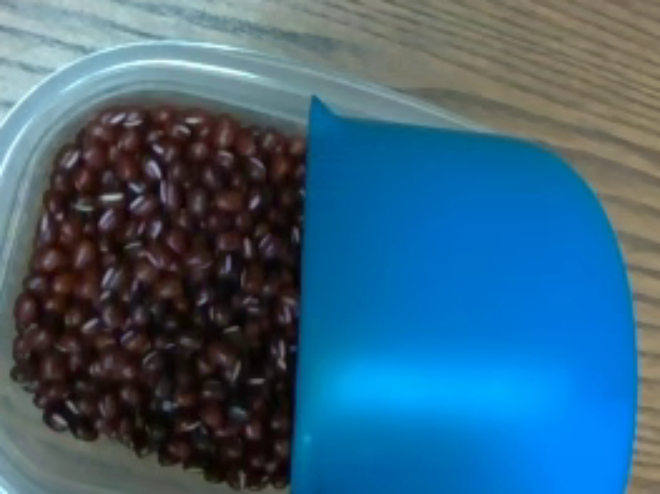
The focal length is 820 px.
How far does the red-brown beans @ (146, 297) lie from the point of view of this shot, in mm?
200 mm
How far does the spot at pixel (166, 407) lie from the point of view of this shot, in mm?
204 mm
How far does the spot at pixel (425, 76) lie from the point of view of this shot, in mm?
267 mm
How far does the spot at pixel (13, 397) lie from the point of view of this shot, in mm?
209 mm
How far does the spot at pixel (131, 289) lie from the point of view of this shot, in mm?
199 mm
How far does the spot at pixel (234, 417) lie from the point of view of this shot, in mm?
209 mm
